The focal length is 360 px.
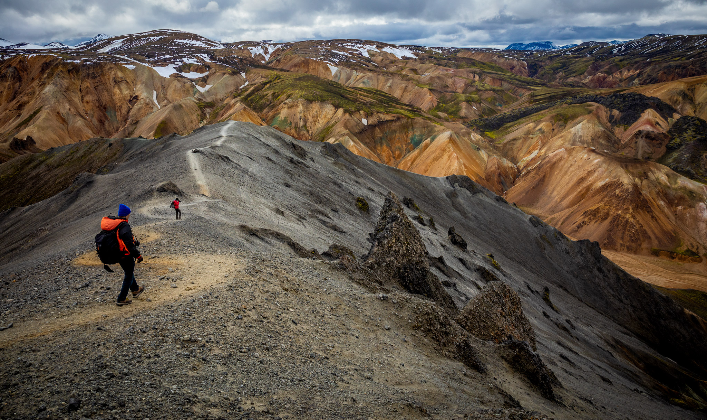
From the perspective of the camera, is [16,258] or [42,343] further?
[16,258]

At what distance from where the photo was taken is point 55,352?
7.18 m

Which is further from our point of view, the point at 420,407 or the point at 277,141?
the point at 277,141

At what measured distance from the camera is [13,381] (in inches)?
243

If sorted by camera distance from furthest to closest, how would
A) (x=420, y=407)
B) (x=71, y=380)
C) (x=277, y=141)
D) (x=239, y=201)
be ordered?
(x=277, y=141) > (x=239, y=201) > (x=420, y=407) > (x=71, y=380)

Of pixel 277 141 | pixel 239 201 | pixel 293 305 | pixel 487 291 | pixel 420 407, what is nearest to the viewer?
pixel 420 407

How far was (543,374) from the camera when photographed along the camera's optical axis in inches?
615

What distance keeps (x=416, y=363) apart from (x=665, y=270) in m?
83.3

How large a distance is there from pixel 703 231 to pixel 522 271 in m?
57.7

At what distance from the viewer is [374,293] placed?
48.0 ft

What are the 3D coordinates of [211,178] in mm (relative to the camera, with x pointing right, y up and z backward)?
(-10851, 2432, -27453)

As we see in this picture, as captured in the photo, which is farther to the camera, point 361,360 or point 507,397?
point 507,397

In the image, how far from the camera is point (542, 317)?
3669cm

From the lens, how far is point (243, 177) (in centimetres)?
3112

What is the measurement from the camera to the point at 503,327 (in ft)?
59.8

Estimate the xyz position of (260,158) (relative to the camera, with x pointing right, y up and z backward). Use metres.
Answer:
(-10.29, 5.67, -39.81)

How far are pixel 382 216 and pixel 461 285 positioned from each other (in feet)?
42.8

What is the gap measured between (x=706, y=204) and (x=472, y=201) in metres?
56.6

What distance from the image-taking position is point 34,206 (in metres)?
37.9

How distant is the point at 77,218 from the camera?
84.2 ft

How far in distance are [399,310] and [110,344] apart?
30.5 feet

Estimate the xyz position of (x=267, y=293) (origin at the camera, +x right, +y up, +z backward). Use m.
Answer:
(-2.74, -2.65, -11.42)

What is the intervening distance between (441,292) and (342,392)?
1237 cm
